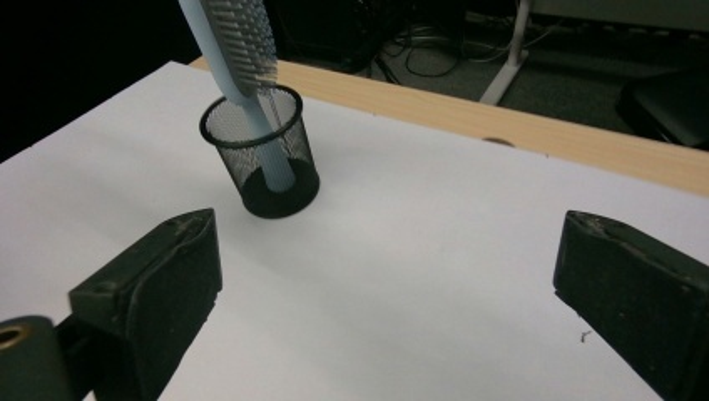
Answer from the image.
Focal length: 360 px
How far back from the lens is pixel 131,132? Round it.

It's 49 centimetres away.

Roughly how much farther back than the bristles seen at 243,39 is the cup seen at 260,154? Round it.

Looks like 5 centimetres.

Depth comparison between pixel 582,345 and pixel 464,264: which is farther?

That would be pixel 464,264.

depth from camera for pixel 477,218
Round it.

Estimated at 33 centimetres.

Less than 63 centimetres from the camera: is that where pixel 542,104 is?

No

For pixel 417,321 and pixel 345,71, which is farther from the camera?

Probably pixel 345,71.

